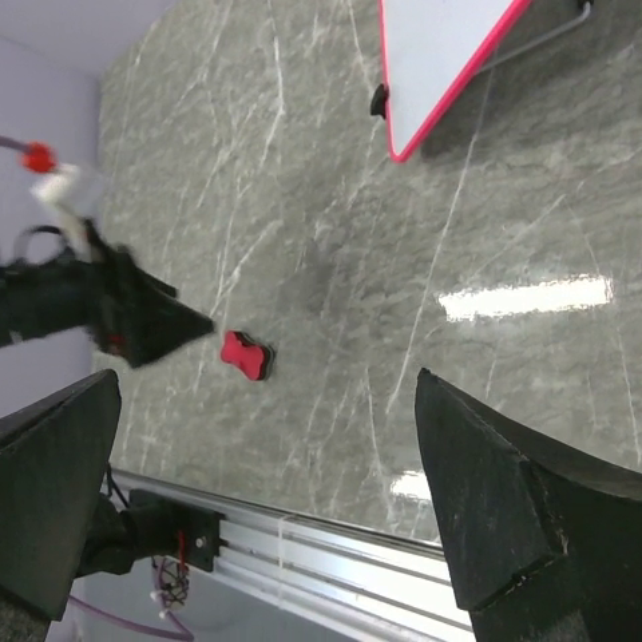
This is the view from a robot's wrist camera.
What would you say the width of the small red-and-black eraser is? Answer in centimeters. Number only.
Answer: 3.7
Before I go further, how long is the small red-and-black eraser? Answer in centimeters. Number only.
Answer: 6.5
